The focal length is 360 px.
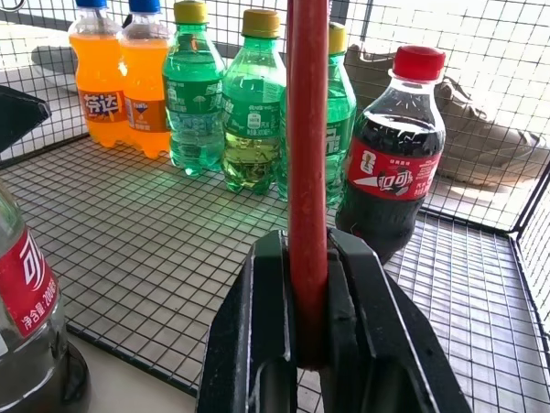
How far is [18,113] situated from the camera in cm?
13.2

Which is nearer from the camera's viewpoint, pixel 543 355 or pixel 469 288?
pixel 543 355

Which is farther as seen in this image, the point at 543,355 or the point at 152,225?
the point at 152,225

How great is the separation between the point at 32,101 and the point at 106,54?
28.4cm

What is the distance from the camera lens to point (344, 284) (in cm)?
6.8

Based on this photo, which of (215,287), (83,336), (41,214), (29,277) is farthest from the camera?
(41,214)

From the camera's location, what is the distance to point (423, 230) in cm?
33.2

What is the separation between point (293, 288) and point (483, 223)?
343 millimetres

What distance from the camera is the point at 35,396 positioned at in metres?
0.144

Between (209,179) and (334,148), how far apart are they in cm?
14.4

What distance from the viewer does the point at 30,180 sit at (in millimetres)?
342

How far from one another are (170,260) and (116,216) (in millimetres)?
77

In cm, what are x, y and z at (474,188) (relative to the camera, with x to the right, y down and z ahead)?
(22.4, -2.1, 40.9)

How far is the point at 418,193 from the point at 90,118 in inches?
13.87

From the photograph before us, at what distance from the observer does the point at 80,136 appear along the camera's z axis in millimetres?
431

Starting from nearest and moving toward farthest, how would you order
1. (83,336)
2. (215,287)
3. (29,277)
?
1. (29,277)
2. (83,336)
3. (215,287)

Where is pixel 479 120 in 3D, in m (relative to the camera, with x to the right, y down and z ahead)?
(0.220, -0.093, 0.392)

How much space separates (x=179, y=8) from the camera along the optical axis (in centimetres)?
31.5

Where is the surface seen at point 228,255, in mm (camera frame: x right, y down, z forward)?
(-36, 38, 277)

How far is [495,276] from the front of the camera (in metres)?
0.289

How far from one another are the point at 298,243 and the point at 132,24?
14.65 inches

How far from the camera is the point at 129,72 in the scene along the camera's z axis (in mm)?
365

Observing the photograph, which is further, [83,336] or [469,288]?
[469,288]
